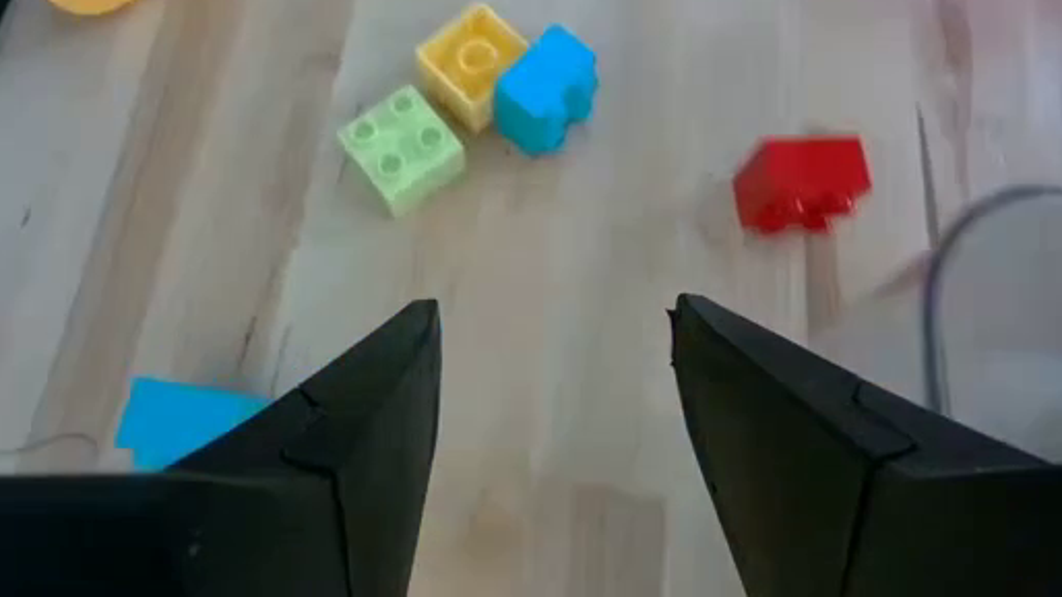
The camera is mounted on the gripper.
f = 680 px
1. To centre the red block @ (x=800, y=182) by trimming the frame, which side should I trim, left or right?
left
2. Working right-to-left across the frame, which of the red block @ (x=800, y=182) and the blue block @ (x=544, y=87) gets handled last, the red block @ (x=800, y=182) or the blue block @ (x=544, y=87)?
the blue block
